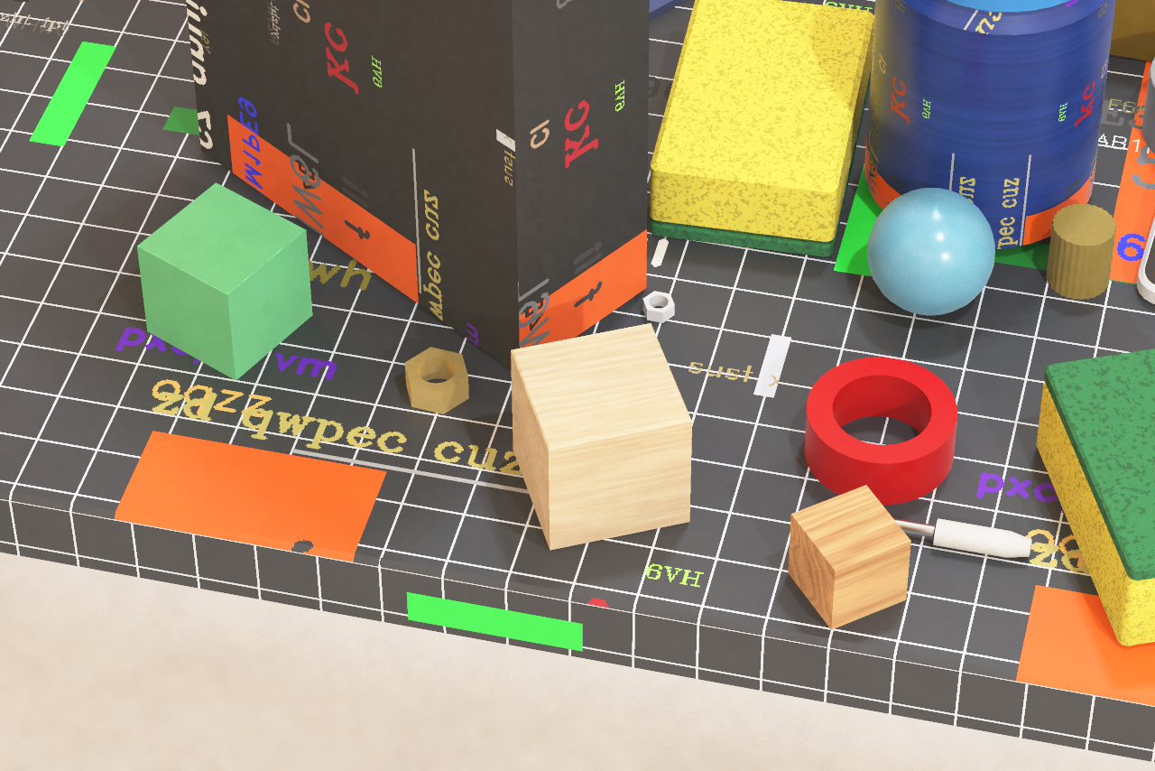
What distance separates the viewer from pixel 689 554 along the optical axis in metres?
1.159

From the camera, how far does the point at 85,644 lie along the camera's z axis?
2.077m

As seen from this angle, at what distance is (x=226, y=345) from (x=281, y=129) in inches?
3.40

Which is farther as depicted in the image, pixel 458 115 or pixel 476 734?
pixel 476 734

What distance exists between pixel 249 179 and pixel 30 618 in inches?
33.72

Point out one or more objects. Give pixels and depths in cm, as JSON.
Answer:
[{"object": "plug", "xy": [971, 537], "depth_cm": 115.3}, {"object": "nut", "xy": [658, 301], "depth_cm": 123.9}]

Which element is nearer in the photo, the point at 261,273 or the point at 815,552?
the point at 815,552

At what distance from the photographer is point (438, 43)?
1.147 metres

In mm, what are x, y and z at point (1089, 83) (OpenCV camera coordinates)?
(171, -101, 1218)

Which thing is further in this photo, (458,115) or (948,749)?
(948,749)

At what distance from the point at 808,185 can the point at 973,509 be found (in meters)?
0.135

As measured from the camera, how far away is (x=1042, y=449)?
3.882ft

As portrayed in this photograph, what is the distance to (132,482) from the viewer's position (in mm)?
1183

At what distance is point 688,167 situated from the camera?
1.243 metres

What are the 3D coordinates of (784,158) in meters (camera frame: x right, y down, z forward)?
(0.071, -0.077, 1.246)

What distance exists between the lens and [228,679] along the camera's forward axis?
2.057m

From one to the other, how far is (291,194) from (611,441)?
0.192 m

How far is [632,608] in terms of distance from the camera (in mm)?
1144
